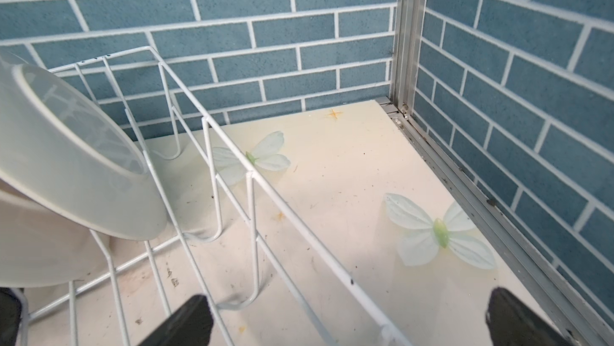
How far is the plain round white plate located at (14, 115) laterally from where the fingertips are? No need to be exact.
Centering the tool tip on the plain round white plate located at (14, 115) calls for a sideways translation of 19 cm left.

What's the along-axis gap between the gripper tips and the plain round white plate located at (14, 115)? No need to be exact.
The forward offset of the plain round white plate located at (14, 115) from the gripper's fingertips along the gripper's pointing direction is 10 cm.

